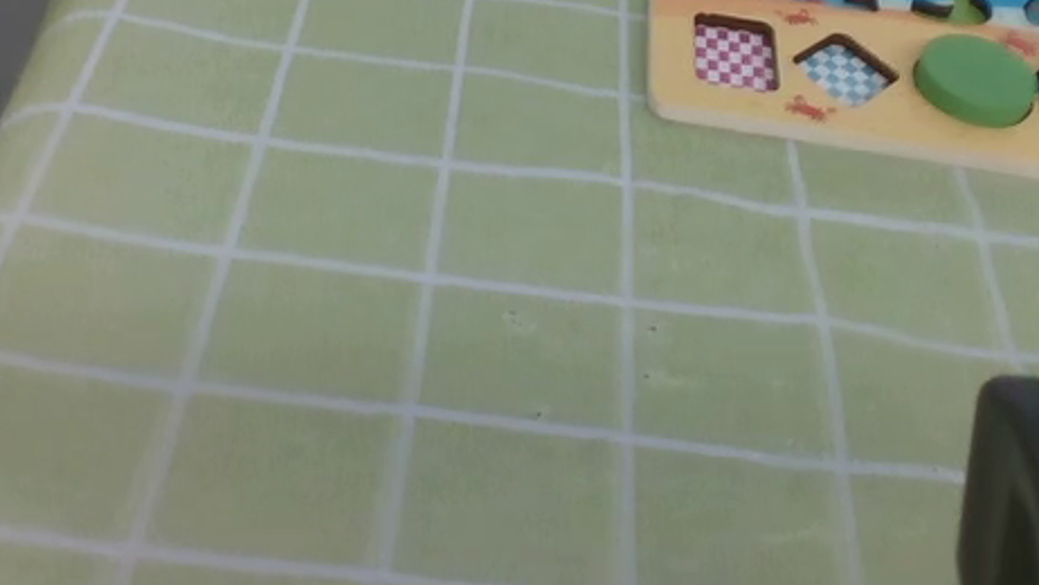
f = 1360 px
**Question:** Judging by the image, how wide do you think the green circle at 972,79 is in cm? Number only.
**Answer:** 3.4

